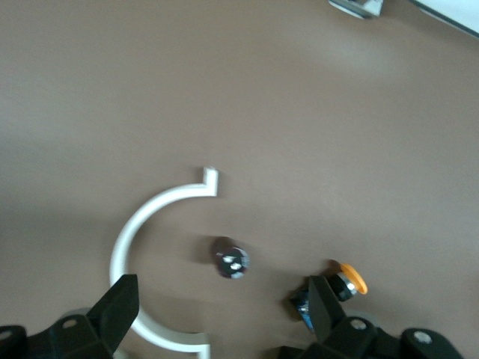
Q: Should a hand pushing the white curved bracket located at (x=137, y=222) toward the gripper rest on its left side, camera's view?
A: Yes.
Q: Which would be the incorrect pick if the instruction was 'take the one on the right in this view', the white curved bracket located at (x=137, y=222) or the capacitor located at (x=230, y=258)?
A: The white curved bracket.
